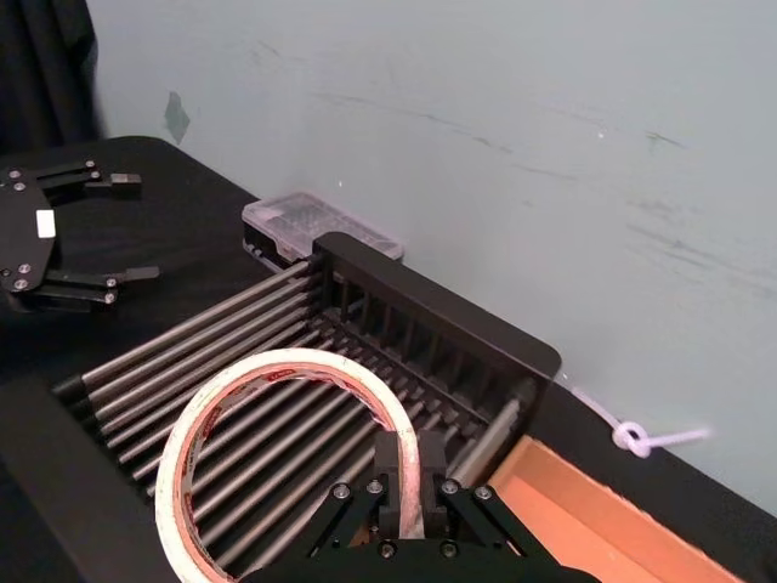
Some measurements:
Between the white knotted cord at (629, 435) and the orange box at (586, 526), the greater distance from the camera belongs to the white knotted cord.
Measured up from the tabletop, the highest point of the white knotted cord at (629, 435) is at 33 millimeters.
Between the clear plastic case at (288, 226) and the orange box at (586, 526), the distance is 372 millimeters.
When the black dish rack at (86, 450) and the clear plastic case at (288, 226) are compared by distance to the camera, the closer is the black dish rack.
